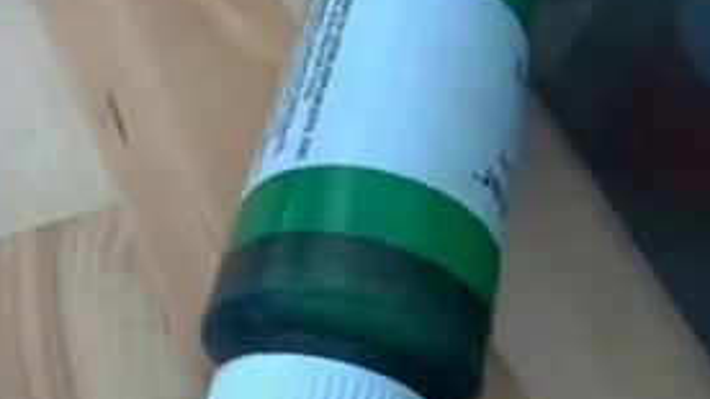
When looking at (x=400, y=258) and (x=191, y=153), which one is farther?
(x=191, y=153)

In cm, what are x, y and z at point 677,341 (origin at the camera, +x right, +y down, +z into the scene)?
(5.0, 2.3, 13.7)

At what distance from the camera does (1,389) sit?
4.11 inches

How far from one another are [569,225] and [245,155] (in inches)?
2.16

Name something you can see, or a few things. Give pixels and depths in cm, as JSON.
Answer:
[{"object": "small green bottle", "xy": [400, 124], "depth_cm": 10.2}]

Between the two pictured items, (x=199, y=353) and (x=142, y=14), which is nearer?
(x=199, y=353)

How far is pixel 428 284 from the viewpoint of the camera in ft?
0.304

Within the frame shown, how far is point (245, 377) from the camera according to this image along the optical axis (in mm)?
88

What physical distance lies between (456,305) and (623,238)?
0.062 metres

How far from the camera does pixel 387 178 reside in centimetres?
9.8

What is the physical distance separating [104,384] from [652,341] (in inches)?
3.34

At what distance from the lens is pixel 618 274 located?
0.142 meters

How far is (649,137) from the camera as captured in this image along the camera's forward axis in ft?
0.446

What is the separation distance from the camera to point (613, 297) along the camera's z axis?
5.47 inches

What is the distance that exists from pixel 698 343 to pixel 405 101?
0.223ft

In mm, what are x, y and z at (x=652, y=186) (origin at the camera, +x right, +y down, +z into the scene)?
(45, -1, 138)

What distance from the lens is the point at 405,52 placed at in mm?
108

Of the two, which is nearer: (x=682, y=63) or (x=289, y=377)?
(x=289, y=377)
